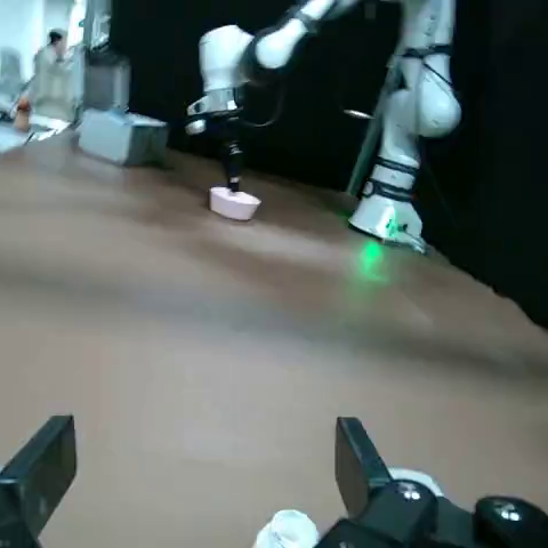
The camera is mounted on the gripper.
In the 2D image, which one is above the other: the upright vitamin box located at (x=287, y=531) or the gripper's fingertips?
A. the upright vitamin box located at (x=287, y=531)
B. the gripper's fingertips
B. the gripper's fingertips
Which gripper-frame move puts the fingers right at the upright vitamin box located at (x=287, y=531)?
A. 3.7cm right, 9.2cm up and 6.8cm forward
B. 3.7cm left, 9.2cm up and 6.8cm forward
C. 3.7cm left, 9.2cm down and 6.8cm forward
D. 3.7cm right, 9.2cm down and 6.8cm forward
D. 3.7cm right, 9.2cm down and 6.8cm forward
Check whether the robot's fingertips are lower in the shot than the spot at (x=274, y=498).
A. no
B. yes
A. no
